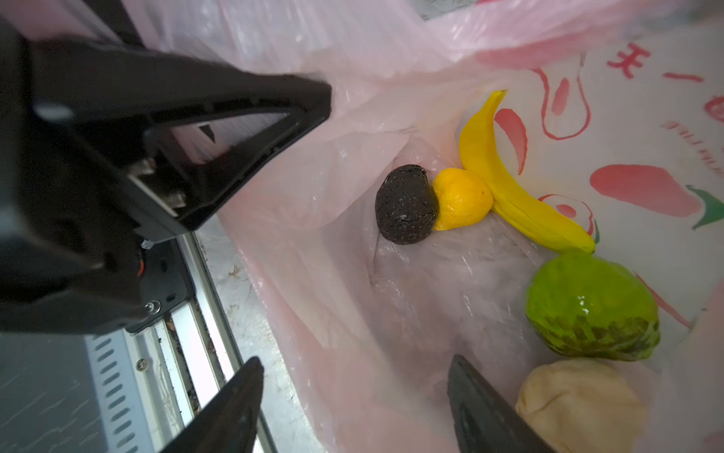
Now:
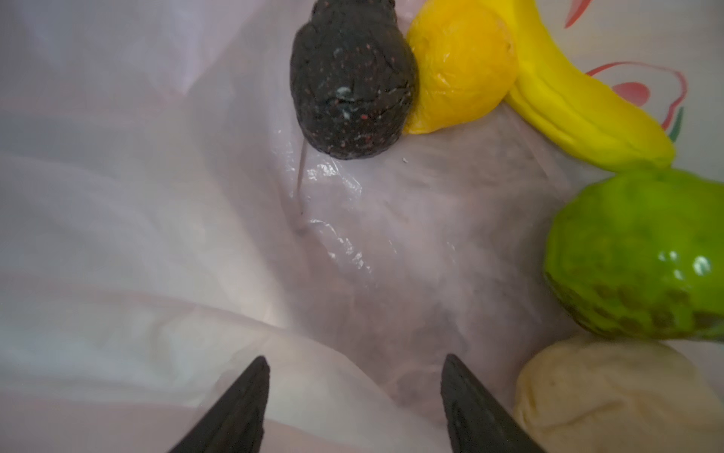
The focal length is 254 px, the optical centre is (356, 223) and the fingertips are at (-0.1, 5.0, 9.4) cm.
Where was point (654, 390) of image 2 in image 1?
[587, 383]
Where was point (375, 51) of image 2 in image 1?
[417, 199]
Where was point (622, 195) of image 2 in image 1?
[555, 266]
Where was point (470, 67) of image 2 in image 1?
[463, 202]
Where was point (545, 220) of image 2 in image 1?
[529, 284]
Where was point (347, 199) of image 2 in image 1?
[401, 266]
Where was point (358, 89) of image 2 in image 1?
[410, 215]
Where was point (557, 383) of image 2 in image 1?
[535, 385]
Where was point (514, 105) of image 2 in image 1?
[499, 214]
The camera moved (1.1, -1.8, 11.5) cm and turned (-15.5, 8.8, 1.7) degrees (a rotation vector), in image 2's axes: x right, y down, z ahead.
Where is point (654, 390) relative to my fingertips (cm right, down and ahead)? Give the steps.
Same point in image 1: (587, 383)
Lens distortion: small
With the camera's turn undone = (587, 383) rotated by (15.5, -8.8, -1.7) degrees = (508, 283)
Parallax in x = 508 - 654 = -146 px
Pixels from centre = 508 - 356 = 152 px
Depth = (focal length × move right - pixels from centre × move ahead) / parallax = (254 × 1.1 - 152 × 11.5) / (-146) = (279.4 - 1748) / (-146) = -1468.6 / (-146) = 10.1 cm
Right of the camera ≈ 11.9 cm
Down from the camera ≈ 6.2 cm
From the fingertips = (right, down, depth) - fingertips = (11.9, 6.2, 10.1) - (-0.1, 5.0, 9.4) = (12.0, 1.2, 0.7) cm
If I closed now, would that point be between the fingertips? no
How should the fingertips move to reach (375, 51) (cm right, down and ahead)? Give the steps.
Same point in image 1: (417, 199)
Lens distortion: small, but non-square pixels can throw off triangulation
Depth ≈ 9.6 cm
Right of the camera ≈ 0.7 cm
Down from the camera ≈ -6.1 cm
From the fingertips = (right, down, depth) - fingertips = (0.7, -6.1, 9.6) - (-0.1, 5.0, 9.4) = (0.8, -11.1, 0.2) cm
If I closed now, would that point be between the fingertips? no
